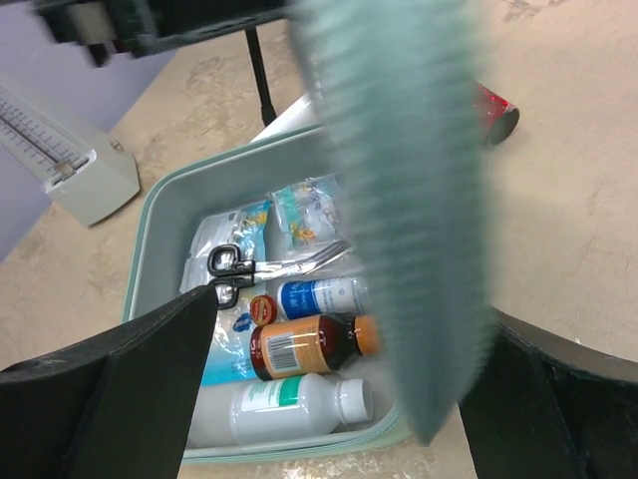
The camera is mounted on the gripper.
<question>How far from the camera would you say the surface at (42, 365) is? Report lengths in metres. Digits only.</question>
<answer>0.073</answer>
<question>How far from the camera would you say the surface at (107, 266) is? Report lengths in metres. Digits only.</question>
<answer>0.478</answer>
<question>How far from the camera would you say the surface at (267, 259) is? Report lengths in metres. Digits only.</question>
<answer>0.366</answer>
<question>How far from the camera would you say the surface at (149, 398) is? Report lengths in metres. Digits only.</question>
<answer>0.094</answer>
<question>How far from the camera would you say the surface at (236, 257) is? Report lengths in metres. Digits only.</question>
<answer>0.359</answer>
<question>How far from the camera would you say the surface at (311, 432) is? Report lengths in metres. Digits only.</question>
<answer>0.260</answer>
